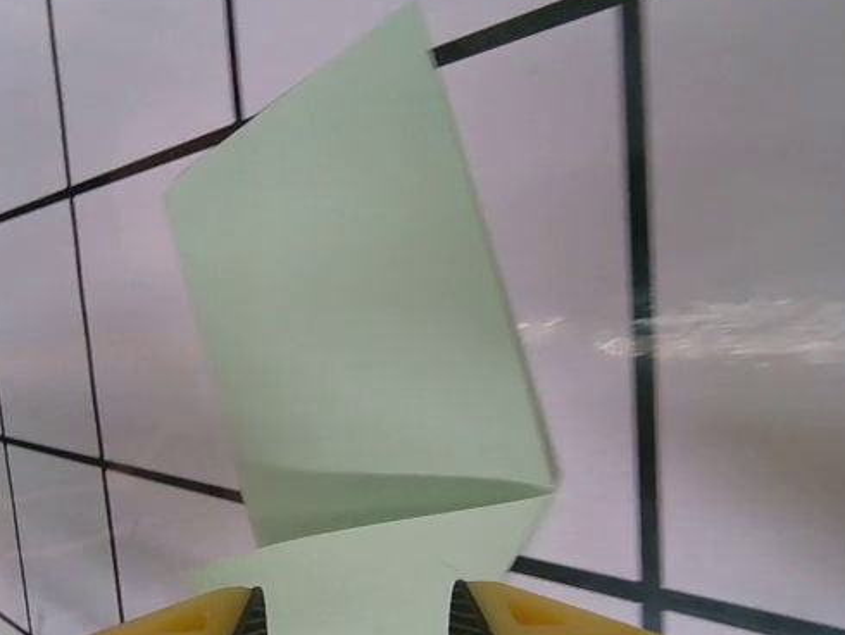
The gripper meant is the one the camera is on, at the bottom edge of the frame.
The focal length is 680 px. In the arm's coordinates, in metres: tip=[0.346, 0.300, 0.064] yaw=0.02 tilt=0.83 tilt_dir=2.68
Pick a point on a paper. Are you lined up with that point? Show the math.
Paper: pixel (345, 294)
Where the gripper would land if lowered straight down: (547, 523)
Error right in the picture ~ -0.049 m
Error up in the picture ~ 0.044 m
Picture right, in the arm's axes = (cos(yaw), sin(yaw)) = (cos(0.02), sin(0.02)) = (1.000, 0.020)
Picture up, in the arm's axes = (-sin(yaw), cos(yaw)) = (-0.020, 1.000)
Move = error right * picture right + error up * picture up = -0.049 * (1.000, 0.020) + 0.044 * (-0.020, 1.000) = (-0.050, 0.043) m
New position = tip + move = (0.346, 0.300) + (-0.050, 0.043) = (0.296, 0.343) m
Distance to move = sqrt((-0.050)**2 + 0.043**2) = 0.066 m
Lined up (within 0.02 m)? 0.066 >= 0.02, so no
